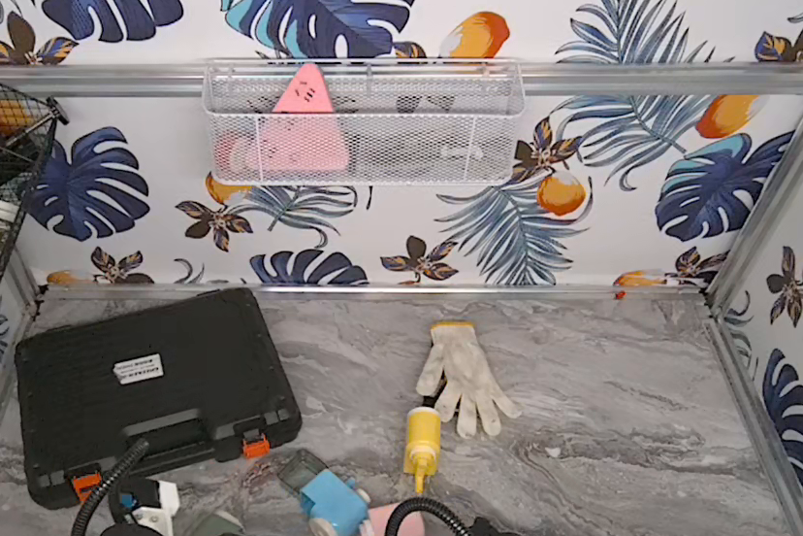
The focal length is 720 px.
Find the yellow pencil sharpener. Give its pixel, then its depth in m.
(423, 451), 0.956 m
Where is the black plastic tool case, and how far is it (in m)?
(110, 398), 1.015 m
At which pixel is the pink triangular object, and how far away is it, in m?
(303, 132), 0.930 m
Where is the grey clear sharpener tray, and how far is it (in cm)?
(301, 468), 101.5 cm
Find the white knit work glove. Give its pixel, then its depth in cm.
(470, 388), 108.2 cm
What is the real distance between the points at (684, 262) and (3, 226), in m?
1.07
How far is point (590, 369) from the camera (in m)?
1.14
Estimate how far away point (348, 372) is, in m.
1.14
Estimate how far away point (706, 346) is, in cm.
118.2
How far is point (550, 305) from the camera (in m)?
1.23
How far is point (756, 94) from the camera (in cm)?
99.6
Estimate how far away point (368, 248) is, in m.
1.22
